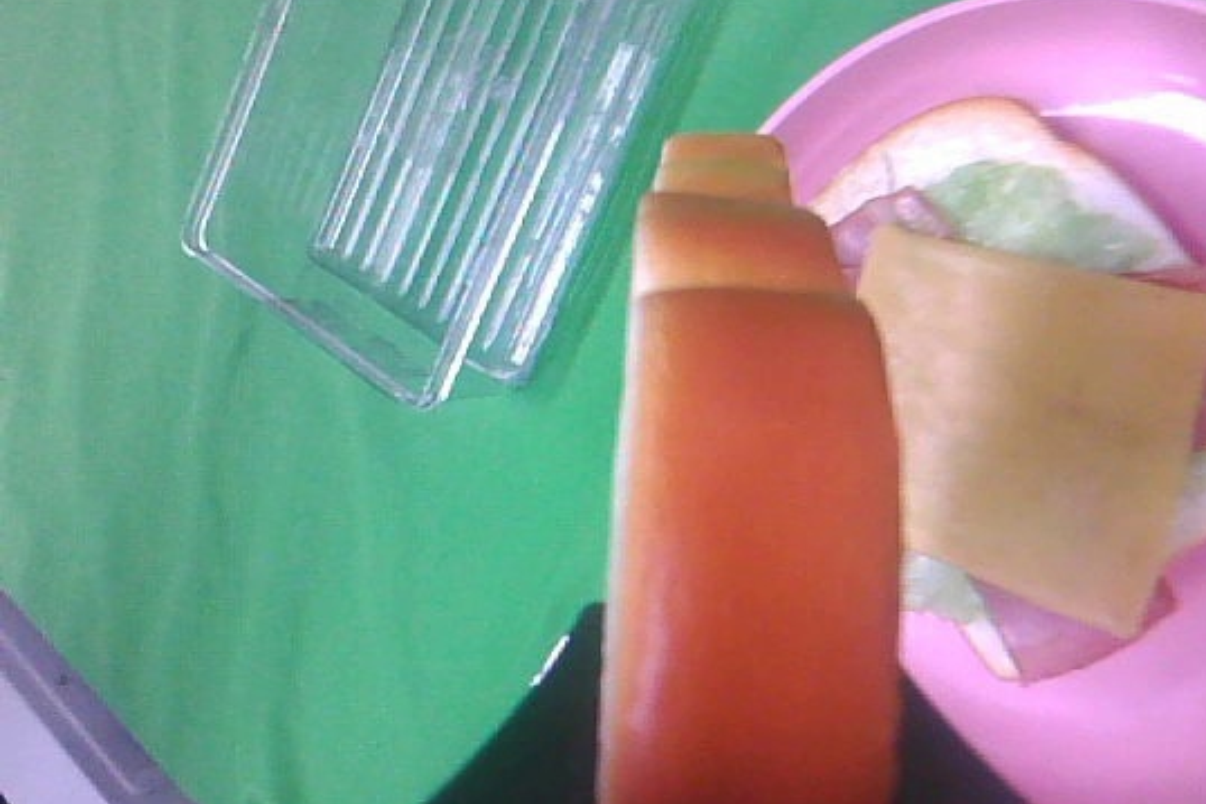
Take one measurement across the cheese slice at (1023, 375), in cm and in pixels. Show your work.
True size ≈ 7.8 cm
Opposite edges: (980, 576), (1048, 264)
Size in pixels = √((1048 - 980)² + (576 - 264)²) = 319 px
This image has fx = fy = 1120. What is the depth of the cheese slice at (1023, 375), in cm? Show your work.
Depth = focal length × true size / size in pixels = 1120 × 7.8 / 319 = 27.4 cm
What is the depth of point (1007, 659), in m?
0.277
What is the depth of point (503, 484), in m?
0.386
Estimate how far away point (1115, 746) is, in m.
0.280
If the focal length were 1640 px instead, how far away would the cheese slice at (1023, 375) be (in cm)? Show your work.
Depth = focal length × true size / size in pixels = 1640 × 7.8 / 319 = 40.1 cm
